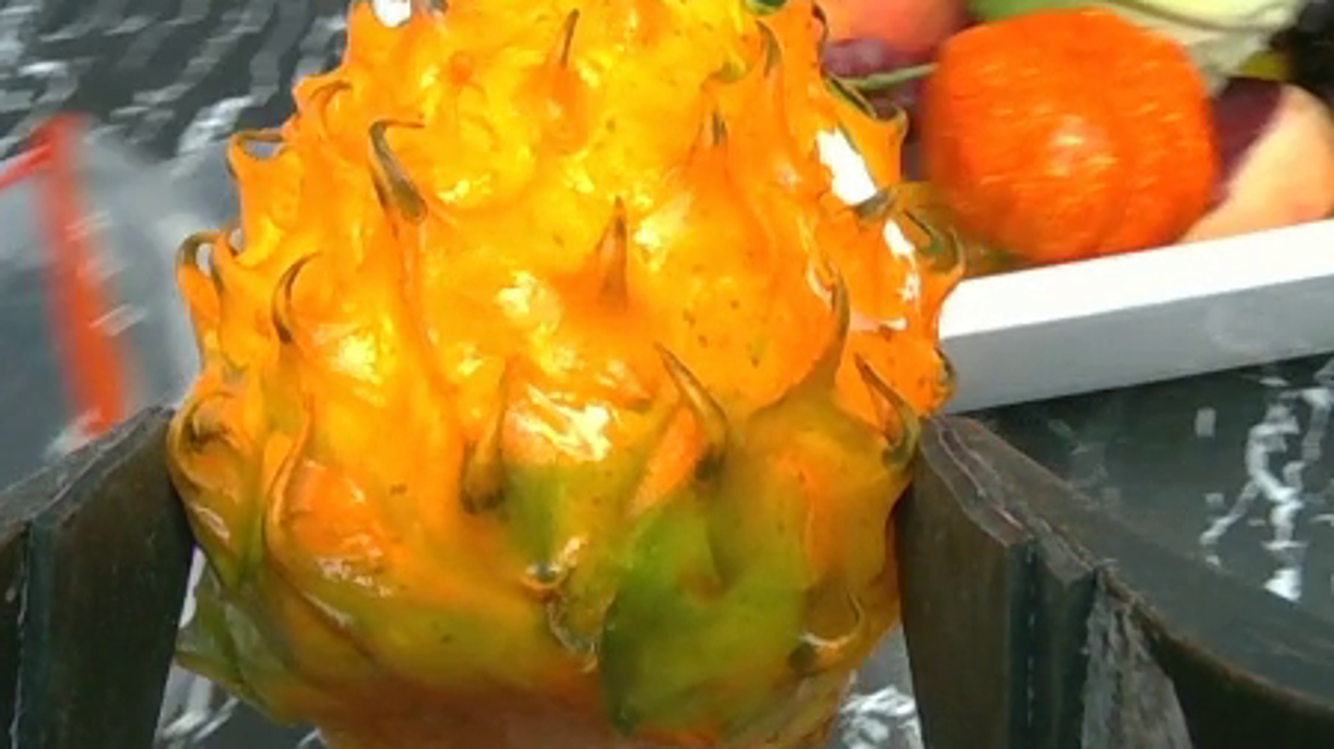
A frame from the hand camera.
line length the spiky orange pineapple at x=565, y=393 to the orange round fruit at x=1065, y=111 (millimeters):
254
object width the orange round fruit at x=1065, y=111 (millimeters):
75
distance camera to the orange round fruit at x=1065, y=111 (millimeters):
336
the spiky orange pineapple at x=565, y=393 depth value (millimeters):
119
